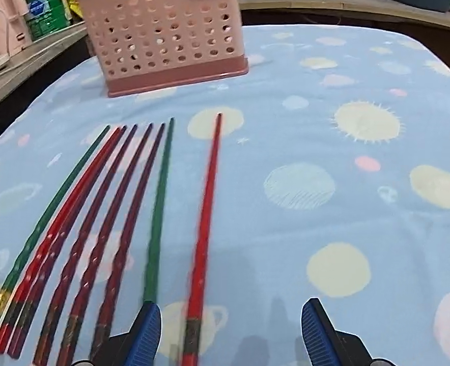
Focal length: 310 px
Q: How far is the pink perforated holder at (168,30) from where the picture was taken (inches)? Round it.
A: 13
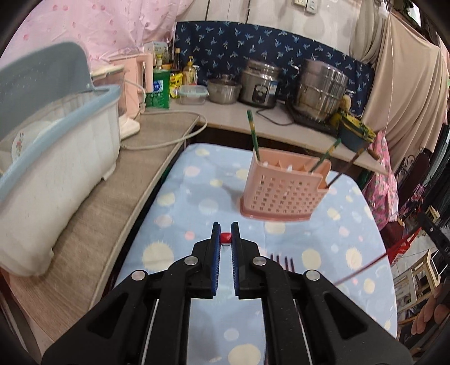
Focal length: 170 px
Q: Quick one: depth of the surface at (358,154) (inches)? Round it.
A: 11
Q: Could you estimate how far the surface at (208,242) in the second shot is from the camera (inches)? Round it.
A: 4
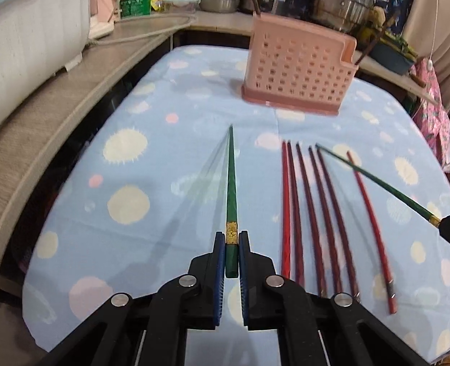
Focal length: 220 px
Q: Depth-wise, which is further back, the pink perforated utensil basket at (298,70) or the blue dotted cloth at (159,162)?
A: pink perforated utensil basket
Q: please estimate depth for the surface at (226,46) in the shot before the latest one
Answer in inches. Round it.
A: 35
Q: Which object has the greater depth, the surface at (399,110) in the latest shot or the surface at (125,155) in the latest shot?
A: surface at (399,110) in the latest shot
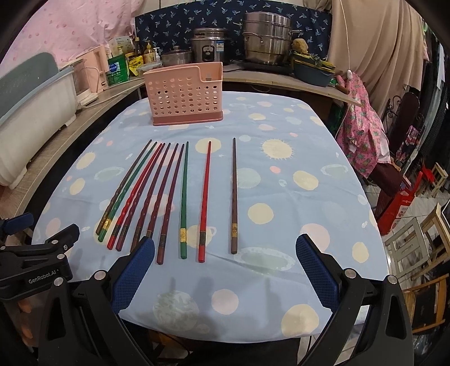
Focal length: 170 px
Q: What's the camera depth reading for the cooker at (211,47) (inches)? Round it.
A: 29
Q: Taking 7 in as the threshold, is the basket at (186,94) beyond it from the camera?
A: yes
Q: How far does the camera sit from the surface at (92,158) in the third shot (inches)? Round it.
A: 10
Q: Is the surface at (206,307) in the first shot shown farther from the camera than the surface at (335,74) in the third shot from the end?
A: no
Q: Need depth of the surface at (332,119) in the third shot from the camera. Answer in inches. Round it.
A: 14
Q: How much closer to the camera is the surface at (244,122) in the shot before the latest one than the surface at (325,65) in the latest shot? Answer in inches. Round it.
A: 10
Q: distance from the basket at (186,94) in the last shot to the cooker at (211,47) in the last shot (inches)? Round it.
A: 28
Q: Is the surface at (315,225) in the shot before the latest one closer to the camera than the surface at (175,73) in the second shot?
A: yes
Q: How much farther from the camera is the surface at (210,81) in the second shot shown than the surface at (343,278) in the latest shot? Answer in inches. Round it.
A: 29
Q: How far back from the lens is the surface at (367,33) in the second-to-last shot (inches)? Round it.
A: 27
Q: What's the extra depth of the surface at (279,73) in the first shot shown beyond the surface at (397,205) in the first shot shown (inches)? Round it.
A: 7
